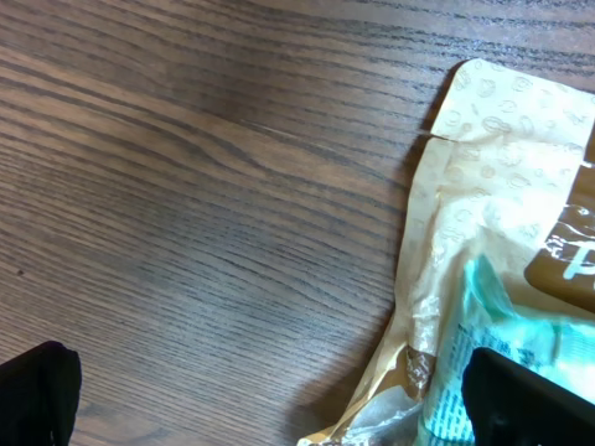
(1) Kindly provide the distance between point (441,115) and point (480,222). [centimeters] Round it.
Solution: 4 centimeters.
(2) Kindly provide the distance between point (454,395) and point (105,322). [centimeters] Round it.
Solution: 15 centimeters.
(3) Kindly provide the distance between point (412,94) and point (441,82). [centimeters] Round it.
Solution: 1 centimeter.
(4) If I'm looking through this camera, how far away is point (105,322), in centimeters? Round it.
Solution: 18 centimeters.
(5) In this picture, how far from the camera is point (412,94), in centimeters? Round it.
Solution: 14 centimeters.
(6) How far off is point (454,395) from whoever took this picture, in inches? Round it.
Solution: 5 inches.
